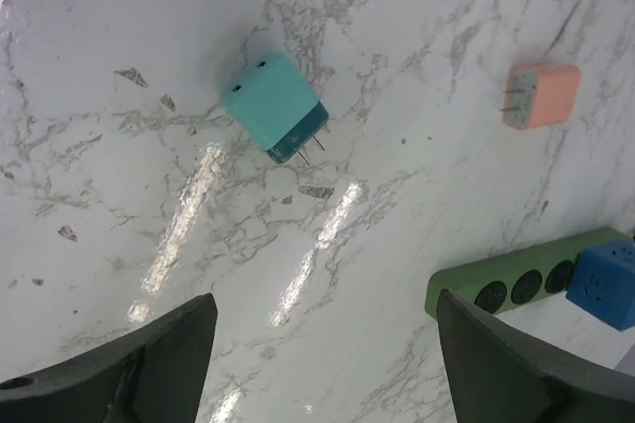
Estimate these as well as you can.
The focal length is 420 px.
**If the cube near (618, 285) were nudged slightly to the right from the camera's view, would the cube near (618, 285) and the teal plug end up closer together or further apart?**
further apart

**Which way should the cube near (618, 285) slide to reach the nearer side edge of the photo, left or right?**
right

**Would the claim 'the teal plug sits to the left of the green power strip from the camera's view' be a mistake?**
no

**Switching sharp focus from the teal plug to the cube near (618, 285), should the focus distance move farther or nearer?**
farther

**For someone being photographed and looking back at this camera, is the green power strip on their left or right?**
left

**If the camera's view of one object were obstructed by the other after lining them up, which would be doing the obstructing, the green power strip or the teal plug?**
the teal plug

